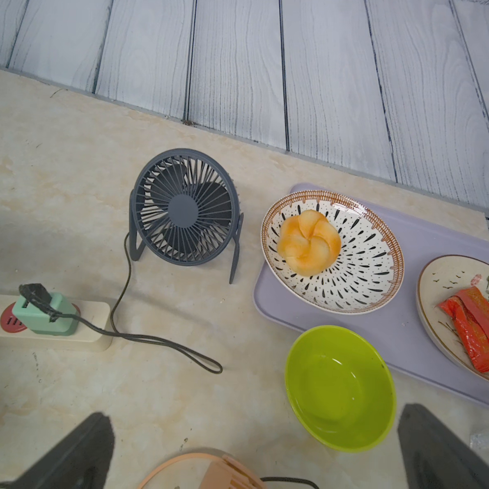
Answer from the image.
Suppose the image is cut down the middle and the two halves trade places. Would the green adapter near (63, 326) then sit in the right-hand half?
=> yes
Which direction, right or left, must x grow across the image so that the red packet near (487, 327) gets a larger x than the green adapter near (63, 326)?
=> right
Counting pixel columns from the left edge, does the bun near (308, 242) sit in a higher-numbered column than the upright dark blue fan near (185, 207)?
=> yes
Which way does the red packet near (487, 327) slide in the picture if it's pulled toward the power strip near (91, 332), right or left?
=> left
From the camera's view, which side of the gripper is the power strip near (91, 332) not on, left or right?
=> right
